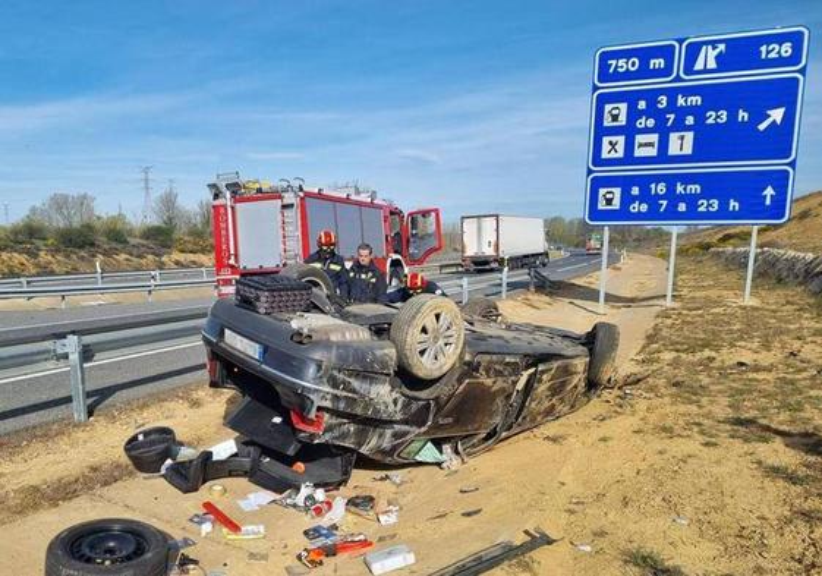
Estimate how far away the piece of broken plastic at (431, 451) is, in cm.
478.1
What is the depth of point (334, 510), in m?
4.162
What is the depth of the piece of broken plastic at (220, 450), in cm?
479.3
